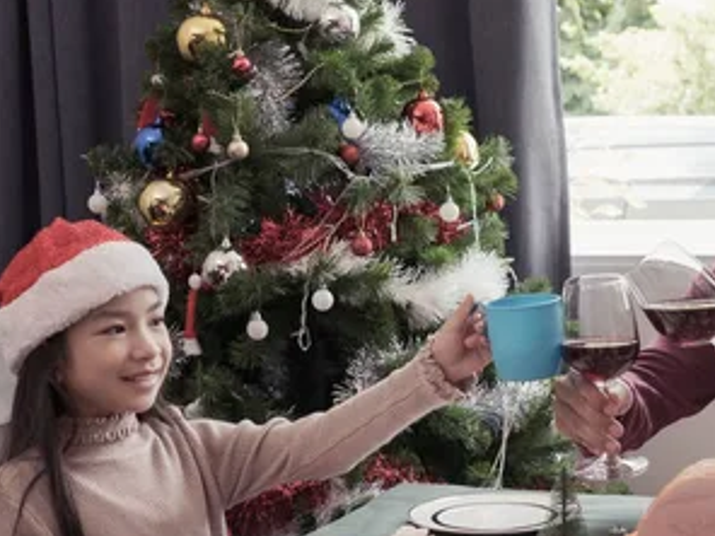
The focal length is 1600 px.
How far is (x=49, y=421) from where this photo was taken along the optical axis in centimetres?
195

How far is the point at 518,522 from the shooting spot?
71.8 inches

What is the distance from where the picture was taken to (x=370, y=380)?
9.05ft

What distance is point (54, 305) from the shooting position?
1.99m

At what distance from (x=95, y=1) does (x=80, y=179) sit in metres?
0.40

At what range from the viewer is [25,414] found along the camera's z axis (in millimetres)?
1972

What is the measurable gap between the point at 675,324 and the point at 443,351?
397 mm

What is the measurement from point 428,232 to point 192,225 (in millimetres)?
428

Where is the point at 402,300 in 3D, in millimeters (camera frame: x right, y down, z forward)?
(78, 57, 2793)

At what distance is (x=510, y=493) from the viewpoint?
6.45 feet

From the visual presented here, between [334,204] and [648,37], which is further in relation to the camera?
[648,37]

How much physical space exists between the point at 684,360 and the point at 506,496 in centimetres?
50

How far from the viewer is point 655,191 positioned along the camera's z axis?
356 cm

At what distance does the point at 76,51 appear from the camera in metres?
3.53

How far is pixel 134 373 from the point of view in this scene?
2008 millimetres

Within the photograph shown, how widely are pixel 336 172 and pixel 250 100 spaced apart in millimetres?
205

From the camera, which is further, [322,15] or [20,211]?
[20,211]

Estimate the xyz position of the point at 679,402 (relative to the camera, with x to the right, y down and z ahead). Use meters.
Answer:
(0.47, 0.20, 2.32)

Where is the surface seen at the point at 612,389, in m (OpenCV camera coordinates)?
(0.32, 0.15, 1.99)

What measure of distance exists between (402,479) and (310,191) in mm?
538

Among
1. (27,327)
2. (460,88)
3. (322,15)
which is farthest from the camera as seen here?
(460,88)

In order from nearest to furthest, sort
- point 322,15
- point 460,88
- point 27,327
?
1. point 27,327
2. point 322,15
3. point 460,88

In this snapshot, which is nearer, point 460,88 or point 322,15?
point 322,15
